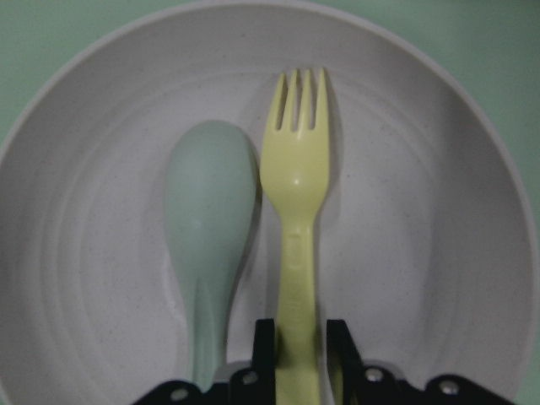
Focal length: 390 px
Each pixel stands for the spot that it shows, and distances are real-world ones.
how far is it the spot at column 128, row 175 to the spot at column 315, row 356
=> 3.9 in
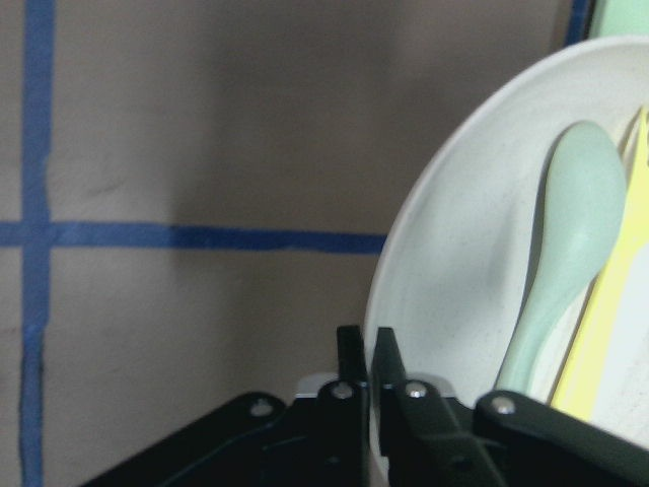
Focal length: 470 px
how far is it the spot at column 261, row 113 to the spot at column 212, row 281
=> 2.8 in
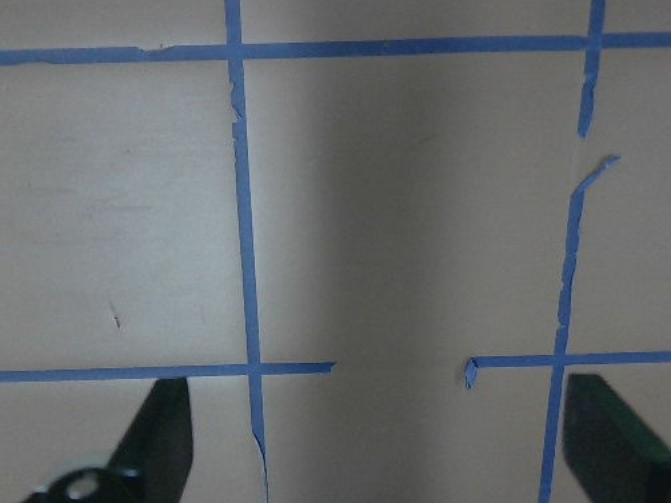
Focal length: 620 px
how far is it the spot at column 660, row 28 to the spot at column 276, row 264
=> 12.0 in
